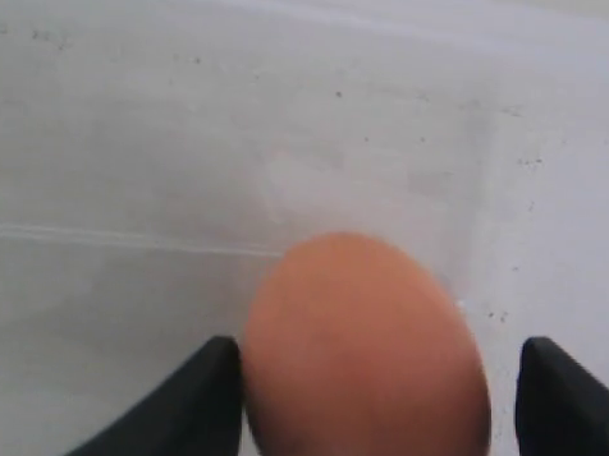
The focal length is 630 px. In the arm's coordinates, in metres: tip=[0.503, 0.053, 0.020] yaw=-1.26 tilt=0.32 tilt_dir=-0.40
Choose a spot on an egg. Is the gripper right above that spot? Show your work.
Egg: at (367, 388)
Going straight down, the gripper lands at: (386, 380)
Error right in the picture: about -0.008 m
Error up in the picture: about 0.008 m
Picture right, in the arm's axes = (cos(yaw), sin(yaw)) = (cos(-1.26), sin(-1.26)) = (0.306, -0.952)
Picture up, in the arm's axes = (-sin(yaw), cos(yaw)) = (0.952, 0.306)
Move = error right * picture right + error up * picture up = -0.008 * (0.306, -0.952) + 0.008 * (0.952, 0.306) = (0.005, 0.010) m
Goal = tip + move = (0.503, 0.053) + (0.005, 0.010) = (0.508, 0.063) m
Length of the move = sqrt(0.005^2 + 0.010^2) = 0.011 m
Lined up (within 0.02 m)? 0.011 < 0.02, so yes
